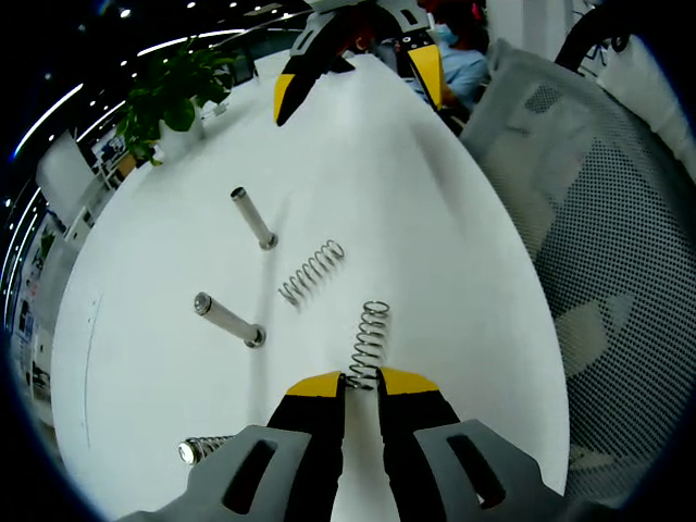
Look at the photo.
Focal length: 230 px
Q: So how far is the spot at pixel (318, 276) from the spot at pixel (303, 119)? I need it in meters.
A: 0.334 m
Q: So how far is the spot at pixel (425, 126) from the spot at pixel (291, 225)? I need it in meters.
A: 0.239 m
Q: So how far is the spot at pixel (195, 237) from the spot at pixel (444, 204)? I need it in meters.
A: 0.263 m
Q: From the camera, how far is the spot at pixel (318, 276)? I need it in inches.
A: 6.5 in
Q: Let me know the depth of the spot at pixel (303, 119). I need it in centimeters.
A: 34.8 cm
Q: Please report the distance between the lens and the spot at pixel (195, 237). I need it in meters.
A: 0.215 m
